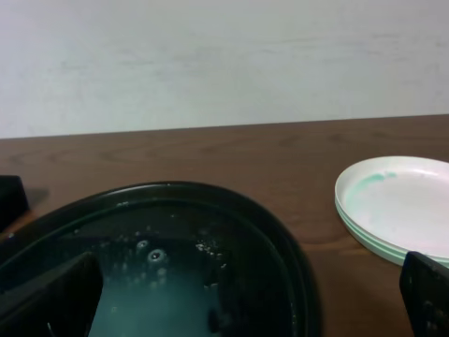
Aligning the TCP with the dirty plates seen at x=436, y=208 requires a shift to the right.
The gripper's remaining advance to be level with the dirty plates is 0.22 m.
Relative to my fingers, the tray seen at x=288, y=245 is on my right.
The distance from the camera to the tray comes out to 0.30 m.
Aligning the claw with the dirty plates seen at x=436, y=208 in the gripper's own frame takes 0.21 m right and 0.11 m down.
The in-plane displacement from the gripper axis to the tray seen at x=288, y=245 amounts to 0.04 m right and 0.13 m down.
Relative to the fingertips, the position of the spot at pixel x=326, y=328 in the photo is lower.
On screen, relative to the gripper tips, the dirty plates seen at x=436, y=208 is higher.
